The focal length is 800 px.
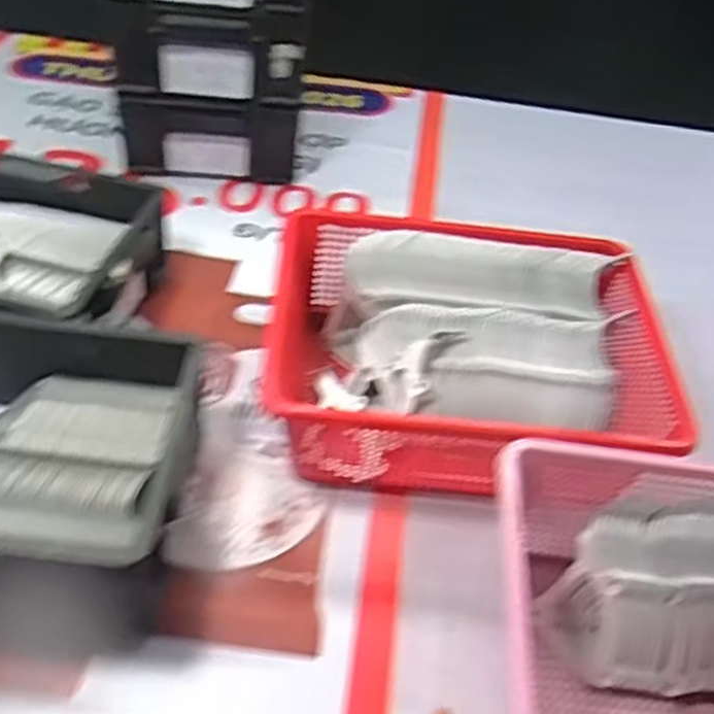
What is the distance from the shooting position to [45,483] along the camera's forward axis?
0.687 m

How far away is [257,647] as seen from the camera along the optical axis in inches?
25.04

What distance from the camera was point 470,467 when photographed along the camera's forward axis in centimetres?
79.2

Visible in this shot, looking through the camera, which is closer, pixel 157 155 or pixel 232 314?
pixel 232 314

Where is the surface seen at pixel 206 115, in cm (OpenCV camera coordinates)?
(-20.1, -32.0, 108.7)

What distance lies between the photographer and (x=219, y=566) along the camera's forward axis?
689 millimetres

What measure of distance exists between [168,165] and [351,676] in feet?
2.554

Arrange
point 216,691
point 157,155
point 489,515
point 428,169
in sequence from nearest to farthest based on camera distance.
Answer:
point 216,691 → point 489,515 → point 157,155 → point 428,169

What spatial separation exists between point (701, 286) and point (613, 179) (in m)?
0.351

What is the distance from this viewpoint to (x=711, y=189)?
155.1 centimetres

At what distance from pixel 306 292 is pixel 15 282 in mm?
325

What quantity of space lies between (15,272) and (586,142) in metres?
1.035

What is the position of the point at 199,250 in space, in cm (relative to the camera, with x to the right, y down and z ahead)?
(-20.4, -13.6, 103.9)

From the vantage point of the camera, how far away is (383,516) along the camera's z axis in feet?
2.451

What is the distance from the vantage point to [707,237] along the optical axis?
1.635 m

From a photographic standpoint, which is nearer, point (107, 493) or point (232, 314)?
point (107, 493)

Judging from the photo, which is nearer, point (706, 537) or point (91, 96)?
point (706, 537)

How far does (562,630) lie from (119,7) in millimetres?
893

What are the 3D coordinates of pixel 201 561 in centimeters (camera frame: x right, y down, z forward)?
(-13.8, 18.1, 69.1)

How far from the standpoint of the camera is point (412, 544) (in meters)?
0.731

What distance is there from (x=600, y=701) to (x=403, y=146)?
0.956m

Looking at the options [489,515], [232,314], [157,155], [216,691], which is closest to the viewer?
[216,691]

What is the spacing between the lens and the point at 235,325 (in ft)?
3.064
